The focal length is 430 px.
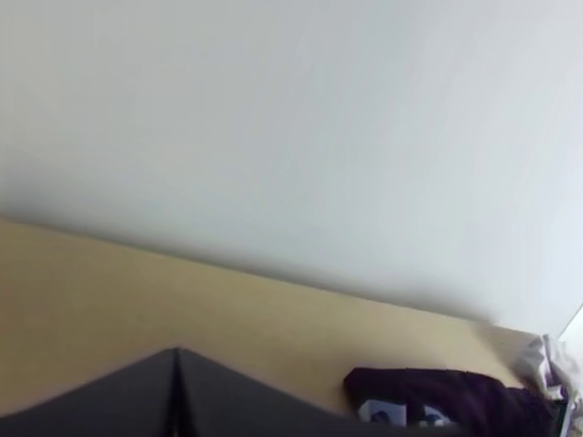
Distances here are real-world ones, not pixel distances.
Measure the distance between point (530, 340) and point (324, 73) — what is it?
71.9 centimetres

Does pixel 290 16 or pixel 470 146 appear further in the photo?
pixel 470 146

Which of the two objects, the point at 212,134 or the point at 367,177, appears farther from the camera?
the point at 367,177

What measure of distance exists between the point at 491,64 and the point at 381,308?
462mm

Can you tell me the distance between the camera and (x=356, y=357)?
0.571 meters

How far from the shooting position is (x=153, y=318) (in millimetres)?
480

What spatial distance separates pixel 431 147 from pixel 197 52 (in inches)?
16.42

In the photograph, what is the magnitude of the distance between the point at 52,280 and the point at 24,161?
253mm

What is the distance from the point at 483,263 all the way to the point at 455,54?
45.1cm

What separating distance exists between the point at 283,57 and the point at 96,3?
0.277m

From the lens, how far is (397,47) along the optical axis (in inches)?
24.75

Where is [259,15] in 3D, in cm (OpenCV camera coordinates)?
(-3.1, -28.6, 56.7)

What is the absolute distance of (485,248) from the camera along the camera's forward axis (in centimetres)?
86.9

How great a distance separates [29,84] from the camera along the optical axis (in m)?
0.534

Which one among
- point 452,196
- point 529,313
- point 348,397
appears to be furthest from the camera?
point 529,313

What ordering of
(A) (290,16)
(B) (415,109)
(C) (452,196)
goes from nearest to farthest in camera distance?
(A) (290,16), (B) (415,109), (C) (452,196)

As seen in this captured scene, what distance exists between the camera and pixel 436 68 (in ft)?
2.152

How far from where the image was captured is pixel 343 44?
611 mm

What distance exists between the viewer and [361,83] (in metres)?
0.646

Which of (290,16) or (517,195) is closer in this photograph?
(290,16)

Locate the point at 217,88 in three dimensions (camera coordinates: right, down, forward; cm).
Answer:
(-10.0, -19.0, 60.6)

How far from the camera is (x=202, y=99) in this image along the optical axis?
0.610 meters

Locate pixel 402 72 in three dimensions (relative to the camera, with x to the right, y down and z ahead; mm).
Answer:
(186, -229, 650)
